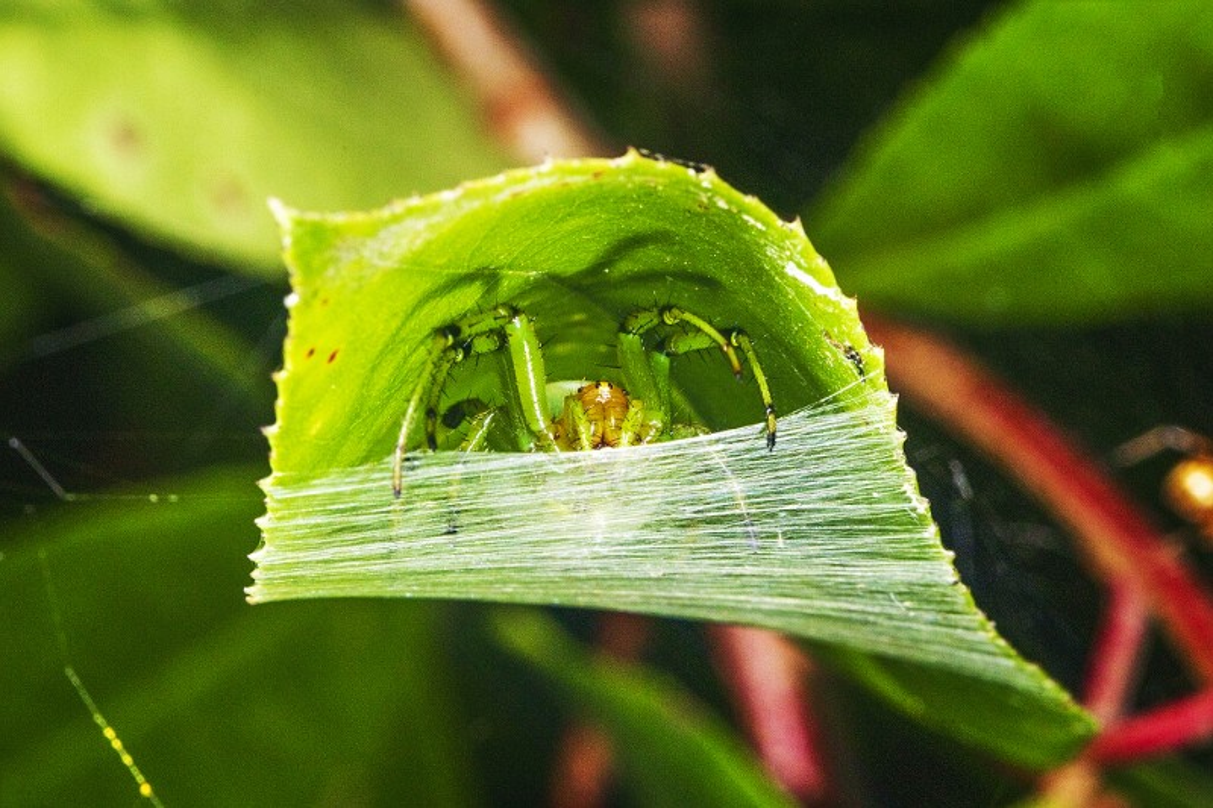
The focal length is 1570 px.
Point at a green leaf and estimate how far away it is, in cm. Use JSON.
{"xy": [643, 499], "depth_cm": 7.5}
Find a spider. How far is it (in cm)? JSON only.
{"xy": [579, 400], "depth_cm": 7.4}
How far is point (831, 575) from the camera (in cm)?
7.3
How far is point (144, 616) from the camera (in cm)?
10.4
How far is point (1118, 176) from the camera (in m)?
0.10
